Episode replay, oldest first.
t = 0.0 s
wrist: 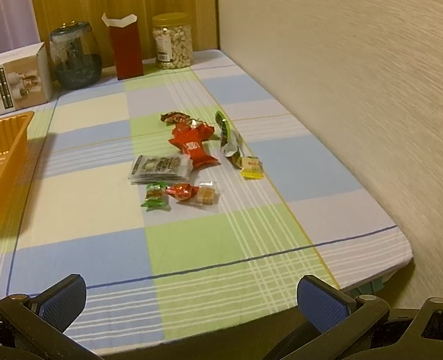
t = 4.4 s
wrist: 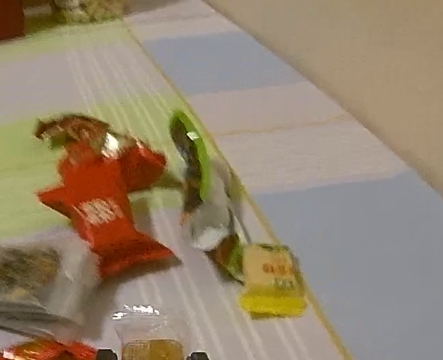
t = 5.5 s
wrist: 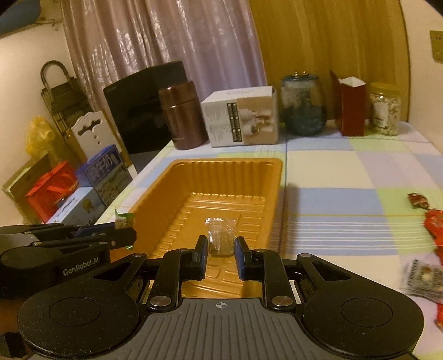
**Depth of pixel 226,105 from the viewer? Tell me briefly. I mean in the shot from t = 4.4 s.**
15.9 in.

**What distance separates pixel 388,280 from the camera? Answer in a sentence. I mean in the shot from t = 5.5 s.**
The depth is 6.7 in.

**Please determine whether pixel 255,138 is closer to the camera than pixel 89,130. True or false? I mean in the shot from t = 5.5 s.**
True

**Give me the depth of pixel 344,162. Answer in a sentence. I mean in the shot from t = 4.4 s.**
That's 13.4 in.

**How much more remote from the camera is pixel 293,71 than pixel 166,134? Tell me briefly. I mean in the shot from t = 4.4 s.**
by 3.9 in

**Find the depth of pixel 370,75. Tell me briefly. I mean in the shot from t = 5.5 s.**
Roughly 17.0 in.

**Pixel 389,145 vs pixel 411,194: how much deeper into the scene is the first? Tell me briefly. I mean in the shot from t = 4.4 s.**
Around 2.1 in deeper.

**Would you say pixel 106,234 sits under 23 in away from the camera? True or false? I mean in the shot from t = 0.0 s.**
True

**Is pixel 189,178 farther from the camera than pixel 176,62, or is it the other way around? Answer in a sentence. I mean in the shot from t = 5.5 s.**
Pixel 176,62 is more distant.

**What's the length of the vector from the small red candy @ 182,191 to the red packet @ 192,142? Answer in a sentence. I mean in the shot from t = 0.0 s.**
It's about 4.0 in.

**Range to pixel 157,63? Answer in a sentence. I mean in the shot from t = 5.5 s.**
The depth is 51.7 in.

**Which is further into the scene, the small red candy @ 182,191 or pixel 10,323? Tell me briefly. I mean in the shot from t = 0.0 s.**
Looks like the small red candy @ 182,191.

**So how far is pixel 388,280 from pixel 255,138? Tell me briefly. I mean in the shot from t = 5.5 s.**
Roughly 17.3 in in a straight line.

